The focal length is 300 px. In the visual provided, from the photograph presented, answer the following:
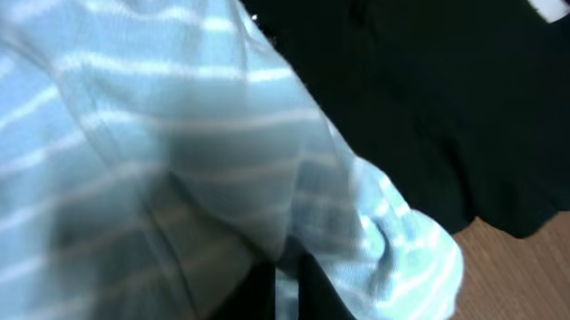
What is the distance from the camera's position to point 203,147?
0.093 meters

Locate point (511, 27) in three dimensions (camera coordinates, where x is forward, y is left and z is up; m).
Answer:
(0.124, -0.095, 0.056)

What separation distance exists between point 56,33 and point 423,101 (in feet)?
0.397

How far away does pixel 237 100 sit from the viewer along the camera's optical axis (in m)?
0.092

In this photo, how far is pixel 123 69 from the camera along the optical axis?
0.087 metres

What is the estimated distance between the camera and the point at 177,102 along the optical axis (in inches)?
3.56

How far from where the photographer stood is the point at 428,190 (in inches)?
4.59

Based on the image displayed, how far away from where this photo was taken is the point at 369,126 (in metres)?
0.113

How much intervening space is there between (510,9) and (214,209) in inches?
5.67

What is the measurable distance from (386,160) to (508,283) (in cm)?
17.7

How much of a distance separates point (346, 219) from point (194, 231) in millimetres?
49

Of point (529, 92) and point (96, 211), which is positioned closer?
point (96, 211)

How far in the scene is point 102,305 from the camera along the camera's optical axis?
93 millimetres

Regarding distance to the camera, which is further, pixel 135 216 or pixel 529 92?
pixel 529 92

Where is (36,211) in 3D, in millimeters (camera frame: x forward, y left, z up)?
(88, 72, -15)

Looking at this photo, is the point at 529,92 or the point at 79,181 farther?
the point at 529,92

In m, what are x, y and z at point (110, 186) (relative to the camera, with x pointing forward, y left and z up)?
(0.092, 0.053, -0.008)

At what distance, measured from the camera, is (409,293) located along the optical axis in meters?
0.103

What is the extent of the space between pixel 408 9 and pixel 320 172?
71 mm

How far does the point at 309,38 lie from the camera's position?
10.6cm

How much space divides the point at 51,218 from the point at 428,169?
128 millimetres
